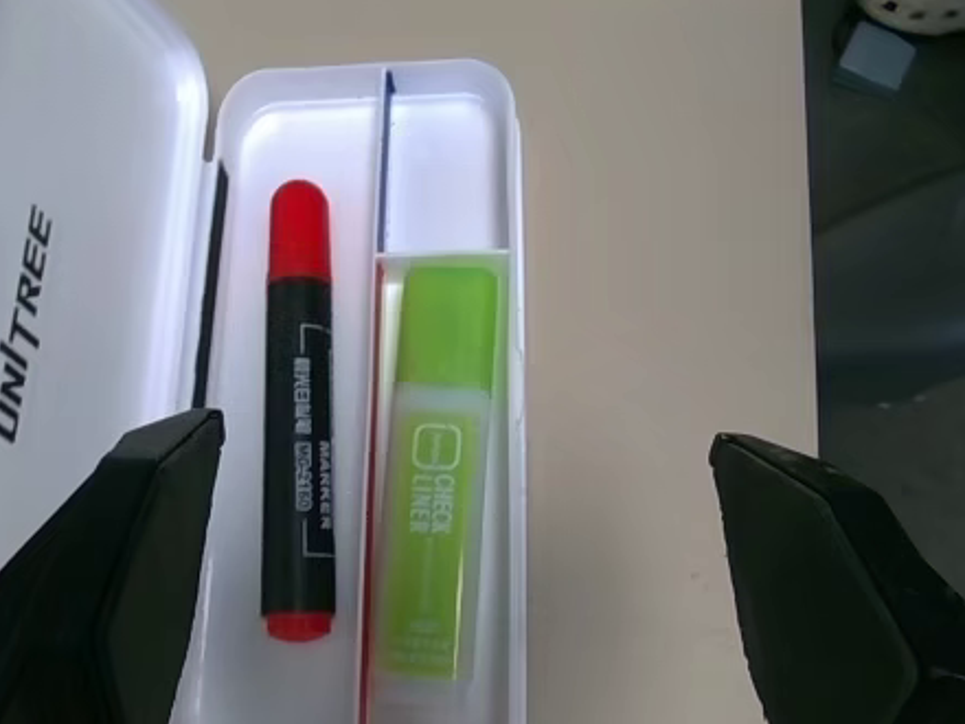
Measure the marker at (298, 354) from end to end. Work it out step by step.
Actual size ≈ 12.5 cm
Edge pixels: (298, 181), (298, 641)
Apparent size = 641 − 181 = 460 px
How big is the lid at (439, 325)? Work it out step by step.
Actual size ≈ 2.5 cm
Edge pixels: (400, 323), (496, 330)
Apparent size = √((496 − 400)² + (330 − 323)²) = 96 px
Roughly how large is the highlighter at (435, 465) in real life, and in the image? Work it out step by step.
Actual size ≈ 11.0 cm
Edge pixels: (417, 701), (451, 266)
Apparent size = √((451 − 417)² + (701 − 266)²) = 436 px
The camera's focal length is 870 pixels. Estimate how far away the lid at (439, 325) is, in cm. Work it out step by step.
Depth = focal length × actual size / apparent size = 870 × 2.5 / 96 = 22.7 cm
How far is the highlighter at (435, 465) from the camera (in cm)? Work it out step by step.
Depth = focal length × actual size / apparent size = 870 × 11.0 / 436 = 21.9 cm
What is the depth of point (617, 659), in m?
0.207
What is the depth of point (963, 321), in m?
0.371
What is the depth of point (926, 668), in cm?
7.3
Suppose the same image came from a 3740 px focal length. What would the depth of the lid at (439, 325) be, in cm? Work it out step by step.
Depth = focal length × actual size / apparent size = 3740 × 2.5 / 96 = 97.4 cm
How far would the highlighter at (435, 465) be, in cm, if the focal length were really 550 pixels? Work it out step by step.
Depth = focal length × actual size / apparent size = 550 × 11.0 / 436 = 13.9 cm
